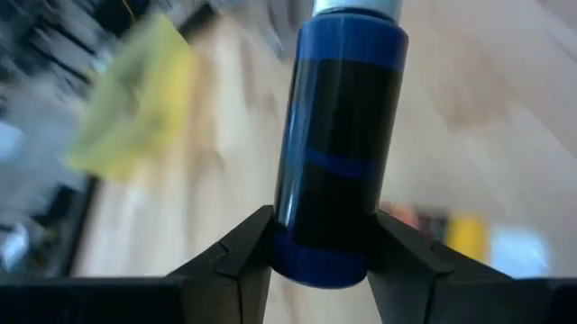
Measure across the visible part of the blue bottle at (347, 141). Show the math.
Actual span ~ 3.0 cm
Edge pixels: (285, 132), (387, 148)
Span in pixels = sqrt((387 - 285)**2 + (148 - 132)**2) = 103 px
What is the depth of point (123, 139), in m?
0.395
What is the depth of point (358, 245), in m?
0.086
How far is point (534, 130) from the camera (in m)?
0.174
